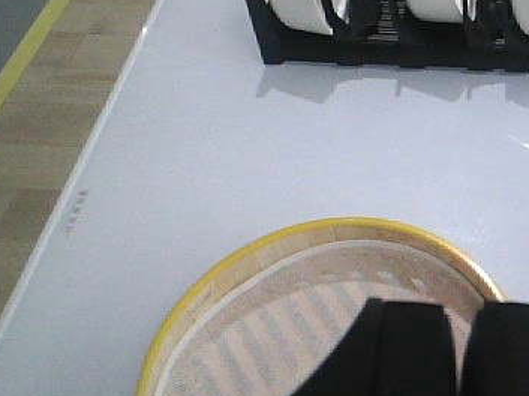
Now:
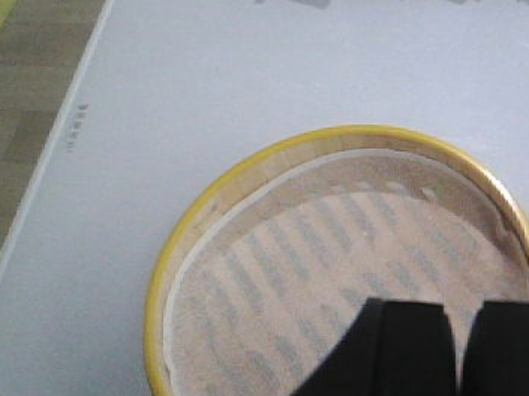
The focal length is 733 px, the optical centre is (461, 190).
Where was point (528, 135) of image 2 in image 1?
[516, 228]
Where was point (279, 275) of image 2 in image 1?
[268, 364]
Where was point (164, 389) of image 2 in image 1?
out of view
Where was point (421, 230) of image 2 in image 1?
hidden
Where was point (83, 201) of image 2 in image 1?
[77, 286]
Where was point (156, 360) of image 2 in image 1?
out of view
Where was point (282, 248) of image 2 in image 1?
[272, 336]
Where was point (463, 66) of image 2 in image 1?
[455, 161]
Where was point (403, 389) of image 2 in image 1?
on the gripper
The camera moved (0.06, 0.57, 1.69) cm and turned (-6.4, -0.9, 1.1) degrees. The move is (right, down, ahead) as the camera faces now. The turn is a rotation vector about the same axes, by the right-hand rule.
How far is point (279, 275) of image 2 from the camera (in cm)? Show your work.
Same point in image 1: (268, 364)
Lens distortion: small
Corrected for the turn = (268, 364) rotated by (6.4, 0.9, -1.1) degrees = (287, 282)
Shift in x = 287 - 279 = 8 px, too small to triangulate
Depth ≈ 44.9 cm
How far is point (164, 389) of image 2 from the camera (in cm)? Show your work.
Same point in image 1: out of view, so can't triangulate
Depth ≈ 37.6 cm
